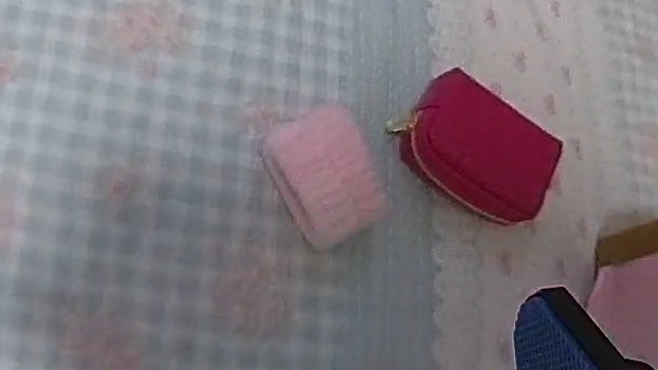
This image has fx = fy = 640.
1. If a plate must go to the left of both the magenta zip pouch and the pale pink knitted roll in the image, which one must it go beside, the magenta zip pouch or the pale pink knitted roll?
The pale pink knitted roll
2. Suppose a tracker confused the two and placed the magenta zip pouch at the pale pink knitted roll's location. In the image, is its error toward the left or right?
Left
